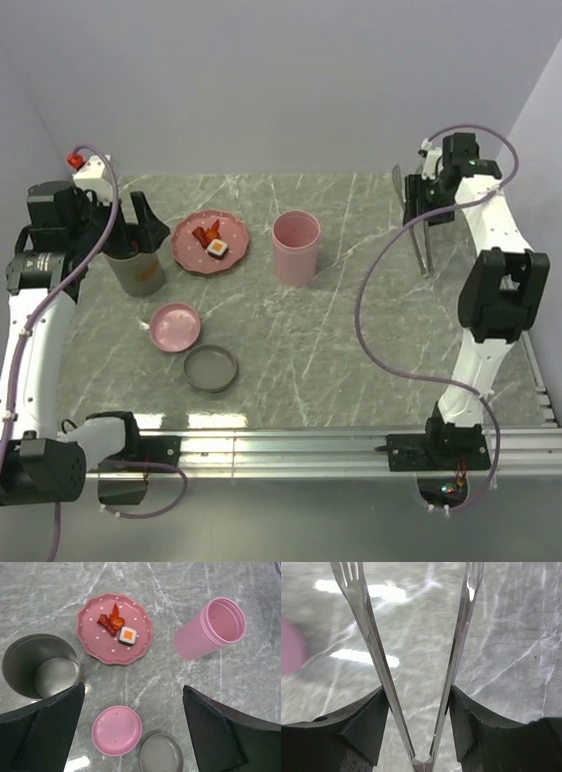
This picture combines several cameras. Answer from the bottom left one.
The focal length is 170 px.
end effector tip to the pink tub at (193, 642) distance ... 0.32 m
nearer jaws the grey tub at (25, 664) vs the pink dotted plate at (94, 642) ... the grey tub
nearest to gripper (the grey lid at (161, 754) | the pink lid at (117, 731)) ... the pink lid
